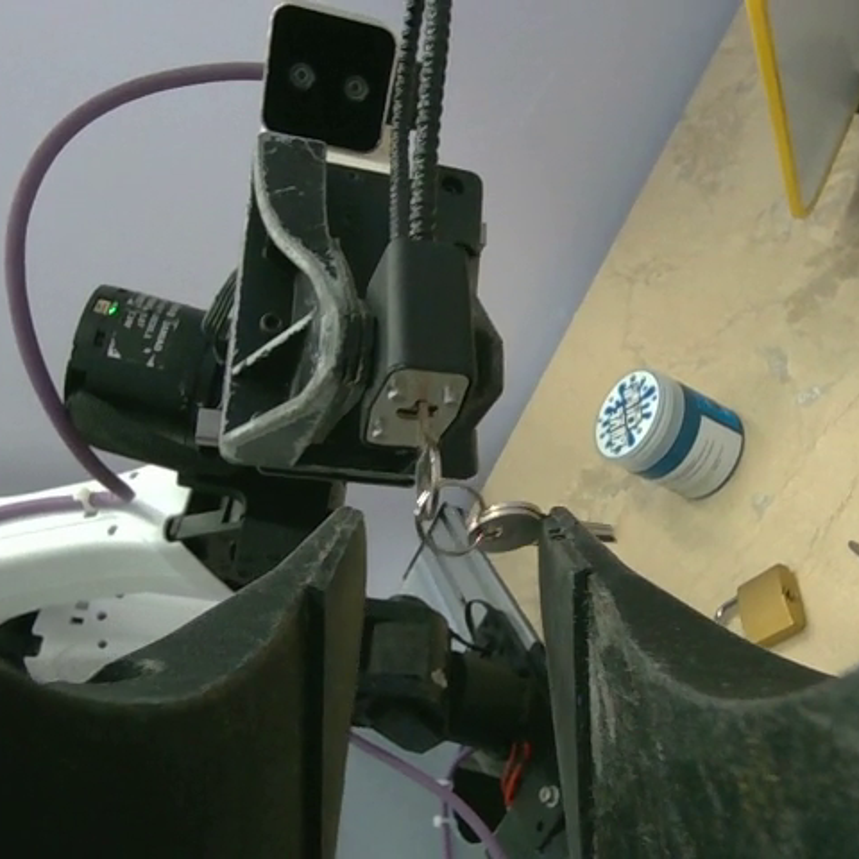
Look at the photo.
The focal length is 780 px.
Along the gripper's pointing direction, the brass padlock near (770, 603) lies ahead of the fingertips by 106 mm.
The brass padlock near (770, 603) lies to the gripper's right.
